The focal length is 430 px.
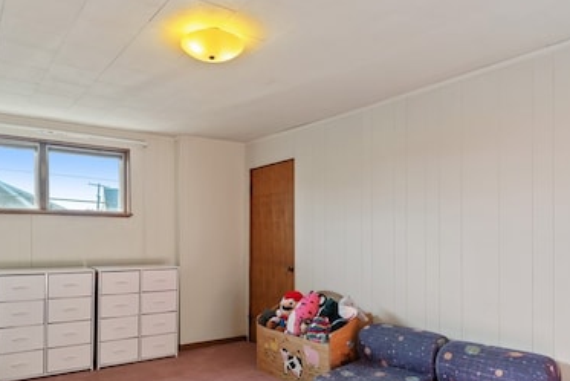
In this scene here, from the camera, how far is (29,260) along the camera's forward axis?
12.3 feet

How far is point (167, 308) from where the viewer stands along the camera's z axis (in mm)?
4208

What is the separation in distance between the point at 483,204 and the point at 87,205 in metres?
3.52

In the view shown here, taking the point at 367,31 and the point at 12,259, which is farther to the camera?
the point at 12,259

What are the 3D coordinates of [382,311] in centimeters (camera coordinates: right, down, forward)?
(79, 102, 362)

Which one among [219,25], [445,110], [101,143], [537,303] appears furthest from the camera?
[101,143]

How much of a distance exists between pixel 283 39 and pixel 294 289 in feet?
8.80

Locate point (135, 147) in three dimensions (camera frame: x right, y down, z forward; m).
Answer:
(-1.63, -0.45, 4.51)

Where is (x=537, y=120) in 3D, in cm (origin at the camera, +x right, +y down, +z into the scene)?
(149, -40, 290)

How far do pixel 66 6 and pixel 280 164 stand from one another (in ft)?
9.79

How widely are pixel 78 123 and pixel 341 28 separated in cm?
287

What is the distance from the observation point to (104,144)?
14.1 feet

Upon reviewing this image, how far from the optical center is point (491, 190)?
3.07 meters

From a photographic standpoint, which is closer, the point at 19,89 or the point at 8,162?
the point at 19,89

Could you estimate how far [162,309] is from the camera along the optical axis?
4.17 metres

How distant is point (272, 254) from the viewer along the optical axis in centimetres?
478

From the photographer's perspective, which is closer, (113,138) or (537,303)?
(537,303)

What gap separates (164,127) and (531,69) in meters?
3.10

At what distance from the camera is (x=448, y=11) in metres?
2.33

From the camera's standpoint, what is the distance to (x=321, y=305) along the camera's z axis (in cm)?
375

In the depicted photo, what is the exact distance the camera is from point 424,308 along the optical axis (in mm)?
3352

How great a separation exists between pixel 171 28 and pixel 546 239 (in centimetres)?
248

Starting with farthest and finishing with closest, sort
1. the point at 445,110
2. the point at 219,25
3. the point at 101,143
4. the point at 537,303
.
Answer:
the point at 101,143
the point at 445,110
the point at 537,303
the point at 219,25
